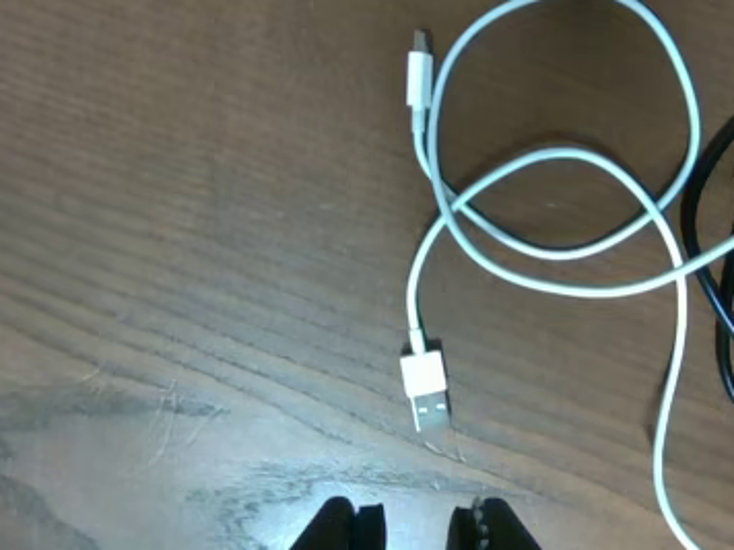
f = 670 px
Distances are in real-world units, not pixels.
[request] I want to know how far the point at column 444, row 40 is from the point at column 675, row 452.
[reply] The point at column 444, row 40 and the point at column 675, row 452 sit about 0.160 metres from each other.
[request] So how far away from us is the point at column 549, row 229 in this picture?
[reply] In camera coordinates, the point at column 549, row 229 has a depth of 0.221 metres.
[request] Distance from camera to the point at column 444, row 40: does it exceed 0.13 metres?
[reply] yes
